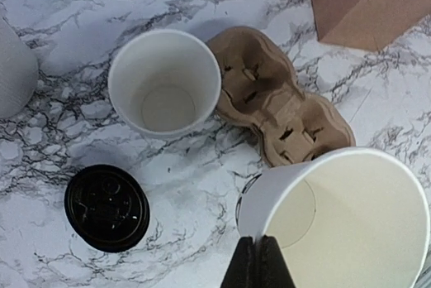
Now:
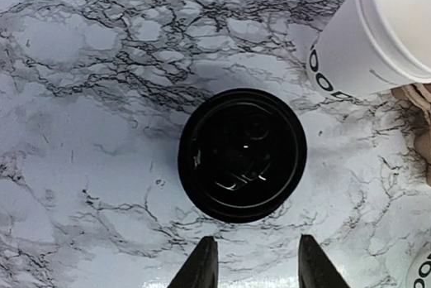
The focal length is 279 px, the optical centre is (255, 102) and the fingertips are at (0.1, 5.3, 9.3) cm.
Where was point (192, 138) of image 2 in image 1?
[78, 202]
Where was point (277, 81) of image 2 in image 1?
[126, 142]
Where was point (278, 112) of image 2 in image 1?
[115, 174]
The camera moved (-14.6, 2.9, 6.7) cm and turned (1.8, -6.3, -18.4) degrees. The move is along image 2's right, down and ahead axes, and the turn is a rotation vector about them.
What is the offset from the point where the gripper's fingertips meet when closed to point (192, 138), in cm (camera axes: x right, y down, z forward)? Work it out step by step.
Same point in image 1: (78, 202)
Lens distortion: too large to triangulate
Estimated depth ≈ 18.1 cm
Right of the camera = (x − centre x) × depth ÷ focal length = (192 − 255) × 18.1 ÷ 279 = -4.1 cm
Down from the camera = (y − centre y) × depth ÷ focal length = (138 − 102) × 18.1 ÷ 279 = 2.3 cm
From the fingertips = (right, down, depth) − fingertips = (-4.1, 2.3, 18.1) − (0.1, 5.3, 9.3) = (-4.2, -3.0, 8.8) cm
Between the fingers? no
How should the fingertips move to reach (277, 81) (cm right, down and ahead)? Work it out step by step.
Same point in image 1: (126, 142)
Lens distortion: too large to triangulate
Estimated depth ≈ 24.8 cm
Right of the camera = (x − centre x) × depth ÷ focal length = (277 − 255) × 24.8 ÷ 279 = 2.0 cm
Down from the camera = (y − centre y) × depth ÷ focal length = (81 − 102) × 24.8 ÷ 279 = -1.9 cm
From the fingertips = (right, down, depth) − fingertips = (2.0, -1.9, 24.8) − (0.1, 5.3, 9.3) = (1.9, -7.2, 15.5) cm
Between the fingers? no
